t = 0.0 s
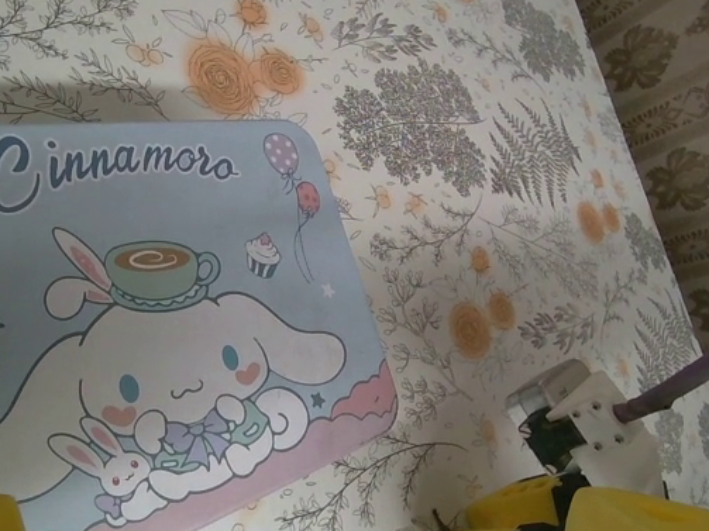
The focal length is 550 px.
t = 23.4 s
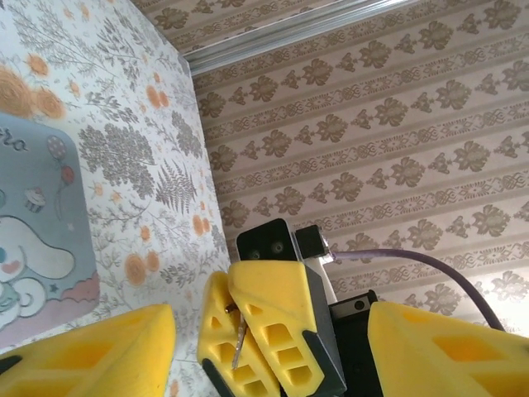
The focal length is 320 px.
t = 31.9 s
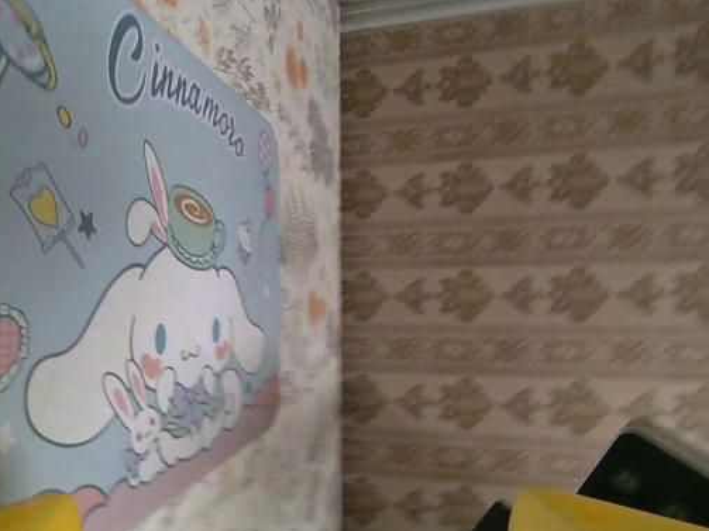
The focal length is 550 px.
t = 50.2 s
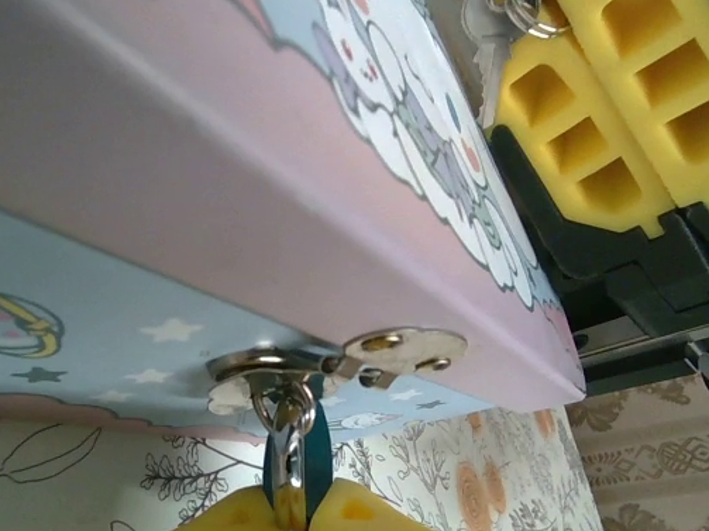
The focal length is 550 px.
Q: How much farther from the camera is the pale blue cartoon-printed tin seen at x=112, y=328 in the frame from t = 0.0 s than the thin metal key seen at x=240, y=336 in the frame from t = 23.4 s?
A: 3.1 centimeters
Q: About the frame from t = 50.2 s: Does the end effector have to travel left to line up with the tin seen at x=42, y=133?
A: Yes
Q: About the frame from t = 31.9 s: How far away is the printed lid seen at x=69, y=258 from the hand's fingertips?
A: 6.7 centimeters
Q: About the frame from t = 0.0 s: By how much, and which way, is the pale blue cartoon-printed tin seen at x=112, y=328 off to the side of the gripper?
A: 5.3 centimeters left
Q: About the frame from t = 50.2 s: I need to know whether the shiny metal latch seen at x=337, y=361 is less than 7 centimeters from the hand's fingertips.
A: Yes
